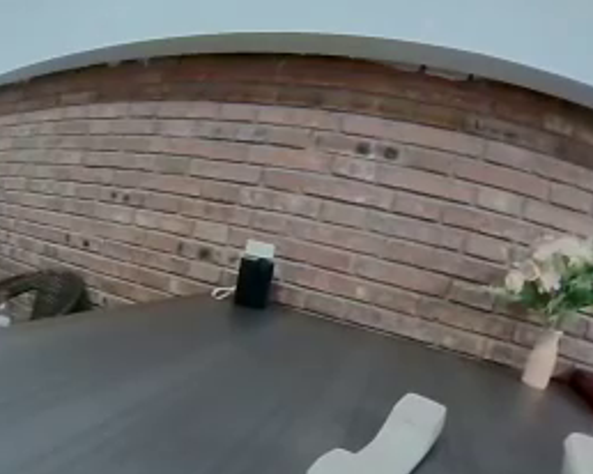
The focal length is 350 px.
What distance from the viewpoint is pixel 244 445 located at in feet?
0.856

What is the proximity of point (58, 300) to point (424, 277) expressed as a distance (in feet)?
3.704

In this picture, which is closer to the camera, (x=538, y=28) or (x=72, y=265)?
(x=538, y=28)

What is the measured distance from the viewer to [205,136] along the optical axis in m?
1.034

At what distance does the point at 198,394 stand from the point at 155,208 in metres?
0.851

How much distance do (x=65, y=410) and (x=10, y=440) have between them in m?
0.061

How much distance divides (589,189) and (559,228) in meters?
0.131

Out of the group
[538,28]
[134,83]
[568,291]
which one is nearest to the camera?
[568,291]

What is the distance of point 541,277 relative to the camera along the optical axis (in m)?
0.576

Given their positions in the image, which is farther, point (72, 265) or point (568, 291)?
point (72, 265)

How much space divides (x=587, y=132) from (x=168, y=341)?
1031 millimetres

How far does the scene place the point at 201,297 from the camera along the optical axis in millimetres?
810

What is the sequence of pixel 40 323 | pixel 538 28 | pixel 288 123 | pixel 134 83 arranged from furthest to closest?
pixel 134 83 → pixel 288 123 → pixel 538 28 → pixel 40 323

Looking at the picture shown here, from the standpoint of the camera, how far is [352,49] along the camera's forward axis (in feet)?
2.728

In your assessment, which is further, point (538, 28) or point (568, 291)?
point (538, 28)

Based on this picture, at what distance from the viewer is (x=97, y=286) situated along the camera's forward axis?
3.706 feet

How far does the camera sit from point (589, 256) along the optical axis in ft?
1.776

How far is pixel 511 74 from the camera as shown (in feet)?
2.319

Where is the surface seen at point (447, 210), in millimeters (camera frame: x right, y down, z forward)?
(363, -73, 809)

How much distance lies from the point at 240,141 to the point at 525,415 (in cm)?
94.1

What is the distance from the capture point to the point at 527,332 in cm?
71.8

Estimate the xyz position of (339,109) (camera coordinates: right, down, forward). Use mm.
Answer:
(108, -339, 914)

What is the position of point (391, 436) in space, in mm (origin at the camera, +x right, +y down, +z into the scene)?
(89, 183, 279)
